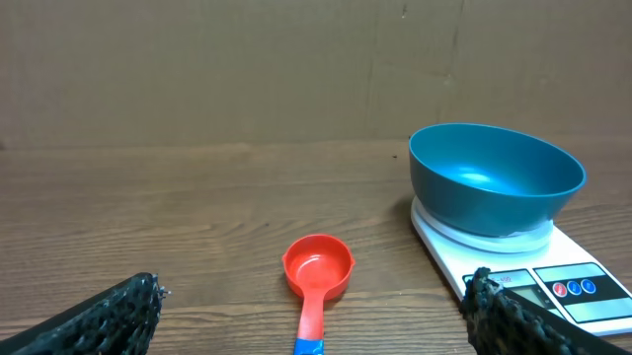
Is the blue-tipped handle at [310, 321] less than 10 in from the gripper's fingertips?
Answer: yes
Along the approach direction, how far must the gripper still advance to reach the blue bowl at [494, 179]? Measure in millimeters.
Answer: ~287 mm
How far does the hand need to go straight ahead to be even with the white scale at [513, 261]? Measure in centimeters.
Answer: ~17.2 cm
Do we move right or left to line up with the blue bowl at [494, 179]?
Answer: right
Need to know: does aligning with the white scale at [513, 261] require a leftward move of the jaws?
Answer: no
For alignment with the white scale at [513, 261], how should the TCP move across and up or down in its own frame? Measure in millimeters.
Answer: right: 192 mm; down: 137 mm
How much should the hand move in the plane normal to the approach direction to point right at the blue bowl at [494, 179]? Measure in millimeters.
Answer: right: 222 mm; down: 105 mm
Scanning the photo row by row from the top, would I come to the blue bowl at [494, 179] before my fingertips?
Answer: yes
